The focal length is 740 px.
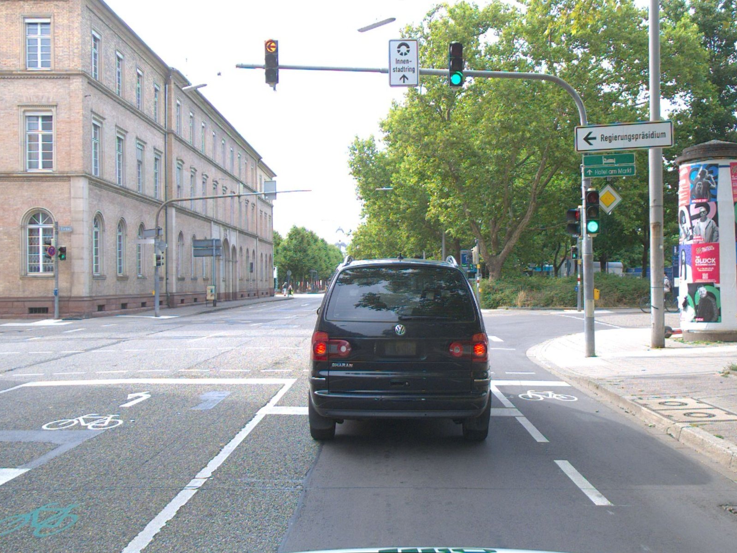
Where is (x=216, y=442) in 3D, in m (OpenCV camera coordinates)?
(-1.46, 1.52, 7.23)

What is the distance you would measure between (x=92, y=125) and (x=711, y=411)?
31.4 m

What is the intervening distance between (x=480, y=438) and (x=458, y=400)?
0.72 metres

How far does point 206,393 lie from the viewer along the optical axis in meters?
10.3

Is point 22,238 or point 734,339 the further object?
point 22,238

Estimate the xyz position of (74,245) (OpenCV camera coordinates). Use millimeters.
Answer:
(-12663, -1254, 32568)

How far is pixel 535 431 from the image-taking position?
764cm

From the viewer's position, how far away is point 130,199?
127 ft

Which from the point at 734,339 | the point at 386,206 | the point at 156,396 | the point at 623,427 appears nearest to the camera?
the point at 623,427

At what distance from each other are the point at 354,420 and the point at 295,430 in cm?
156

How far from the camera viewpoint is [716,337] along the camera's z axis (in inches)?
621

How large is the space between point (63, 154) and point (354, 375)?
29808mm

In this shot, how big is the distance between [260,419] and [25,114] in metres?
29.1

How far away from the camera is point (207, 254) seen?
49.0 m

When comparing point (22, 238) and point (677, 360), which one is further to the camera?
point (22, 238)

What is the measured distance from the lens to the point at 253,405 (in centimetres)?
923

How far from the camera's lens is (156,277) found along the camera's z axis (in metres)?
42.9

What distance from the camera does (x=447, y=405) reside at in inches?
252

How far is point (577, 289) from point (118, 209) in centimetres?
2238

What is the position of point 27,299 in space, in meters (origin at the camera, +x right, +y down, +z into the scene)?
(-14.64, 0.94, 32.61)

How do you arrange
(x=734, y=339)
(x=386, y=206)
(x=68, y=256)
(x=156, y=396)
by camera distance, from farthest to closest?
(x=386, y=206) → (x=68, y=256) → (x=734, y=339) → (x=156, y=396)

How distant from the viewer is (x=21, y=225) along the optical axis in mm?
32684

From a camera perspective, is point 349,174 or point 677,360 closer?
point 677,360
